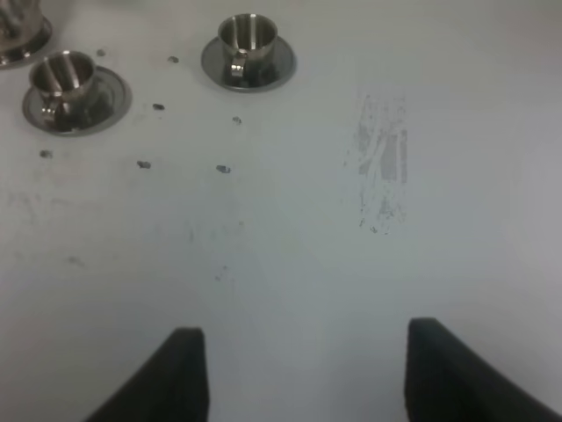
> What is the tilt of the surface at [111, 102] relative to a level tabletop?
20 degrees
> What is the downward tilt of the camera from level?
53 degrees
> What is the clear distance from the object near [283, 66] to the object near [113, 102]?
8.2cm
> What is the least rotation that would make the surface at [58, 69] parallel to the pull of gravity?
33 degrees
